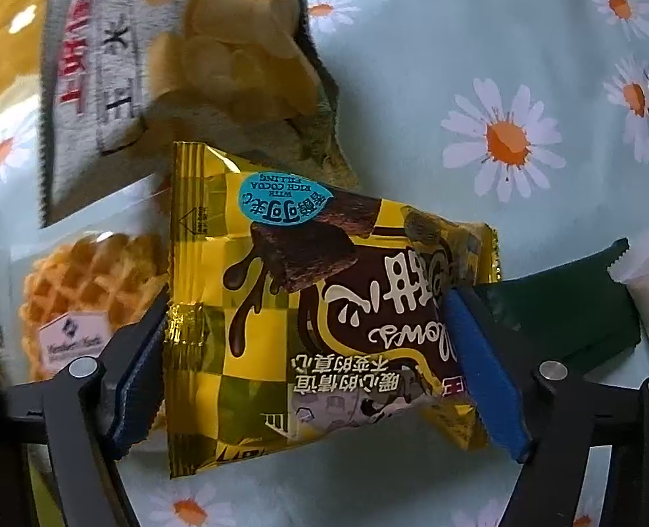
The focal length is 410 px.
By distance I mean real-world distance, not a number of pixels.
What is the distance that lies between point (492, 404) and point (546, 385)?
0.01 meters

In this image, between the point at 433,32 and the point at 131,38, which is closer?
the point at 131,38

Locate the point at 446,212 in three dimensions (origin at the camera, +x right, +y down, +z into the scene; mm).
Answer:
(52, -21, 167)

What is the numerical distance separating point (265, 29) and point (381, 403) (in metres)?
0.11

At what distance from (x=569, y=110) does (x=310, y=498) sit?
0.717 ft

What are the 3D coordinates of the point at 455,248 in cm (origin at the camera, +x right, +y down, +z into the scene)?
(4.0, -0.4, 11.9)

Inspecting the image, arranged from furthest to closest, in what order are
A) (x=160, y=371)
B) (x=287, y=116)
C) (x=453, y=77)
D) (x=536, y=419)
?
1. (x=453, y=77)
2. (x=287, y=116)
3. (x=160, y=371)
4. (x=536, y=419)

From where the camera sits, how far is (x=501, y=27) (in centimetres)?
17.6

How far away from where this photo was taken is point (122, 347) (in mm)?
83

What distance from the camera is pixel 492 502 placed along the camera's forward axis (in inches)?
5.86

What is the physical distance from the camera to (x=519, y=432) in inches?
2.71

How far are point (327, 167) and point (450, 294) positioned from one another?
0.07m

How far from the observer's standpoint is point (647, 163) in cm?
16.3

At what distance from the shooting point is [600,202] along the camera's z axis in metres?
0.16

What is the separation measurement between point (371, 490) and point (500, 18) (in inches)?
9.52

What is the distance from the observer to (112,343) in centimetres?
8.4

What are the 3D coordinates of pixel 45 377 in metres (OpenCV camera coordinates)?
(-0.111, 0.052, 0.132)

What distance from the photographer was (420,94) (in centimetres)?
17.5

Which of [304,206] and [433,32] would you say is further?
[433,32]

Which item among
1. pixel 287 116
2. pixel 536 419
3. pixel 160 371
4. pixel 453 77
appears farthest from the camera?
pixel 453 77

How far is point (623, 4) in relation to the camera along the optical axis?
0.570ft

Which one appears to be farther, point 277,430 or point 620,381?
point 620,381

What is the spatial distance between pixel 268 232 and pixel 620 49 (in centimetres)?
24.0
